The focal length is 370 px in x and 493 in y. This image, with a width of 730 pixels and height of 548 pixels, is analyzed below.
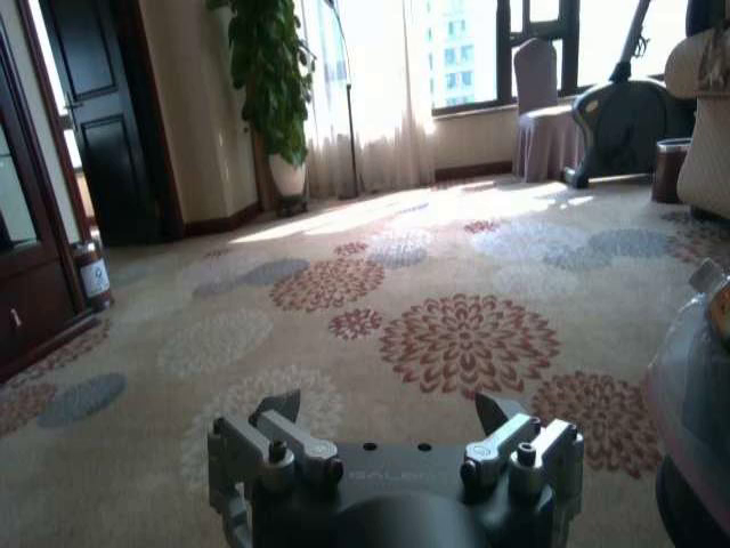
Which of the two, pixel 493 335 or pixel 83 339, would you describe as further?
pixel 83 339

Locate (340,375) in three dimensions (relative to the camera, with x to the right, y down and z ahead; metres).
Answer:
(-0.091, 0.228, 1.150)

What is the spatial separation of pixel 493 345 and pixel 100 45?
3325 millimetres

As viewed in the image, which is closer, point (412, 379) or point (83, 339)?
point (412, 379)

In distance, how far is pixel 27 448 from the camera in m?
1.047

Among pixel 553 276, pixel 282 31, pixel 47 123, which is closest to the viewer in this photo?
pixel 553 276

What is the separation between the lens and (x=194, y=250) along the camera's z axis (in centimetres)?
274.3

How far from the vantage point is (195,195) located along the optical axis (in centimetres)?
310.7

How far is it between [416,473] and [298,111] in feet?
10.553

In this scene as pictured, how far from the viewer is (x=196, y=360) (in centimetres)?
134.5

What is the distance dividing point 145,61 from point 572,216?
313.5 centimetres

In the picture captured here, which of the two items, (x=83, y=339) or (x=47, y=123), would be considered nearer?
(x=83, y=339)

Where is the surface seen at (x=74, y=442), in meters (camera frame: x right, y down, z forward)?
(-0.835, 0.351, 1.039)

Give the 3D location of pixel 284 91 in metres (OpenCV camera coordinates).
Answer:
(-0.691, -1.124, 2.998)

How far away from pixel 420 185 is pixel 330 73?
1.210 metres

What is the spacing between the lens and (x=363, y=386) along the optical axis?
1.081m

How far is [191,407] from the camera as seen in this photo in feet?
3.640

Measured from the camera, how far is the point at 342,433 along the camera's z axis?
93.5 centimetres

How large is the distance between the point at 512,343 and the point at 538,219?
125.0cm

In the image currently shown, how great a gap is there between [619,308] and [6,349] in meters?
2.261

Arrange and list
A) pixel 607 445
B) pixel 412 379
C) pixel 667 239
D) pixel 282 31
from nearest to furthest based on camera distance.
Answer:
pixel 607 445 → pixel 412 379 → pixel 667 239 → pixel 282 31

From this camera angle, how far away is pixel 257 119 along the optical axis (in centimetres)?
314.2

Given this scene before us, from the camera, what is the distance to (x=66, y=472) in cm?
94.3
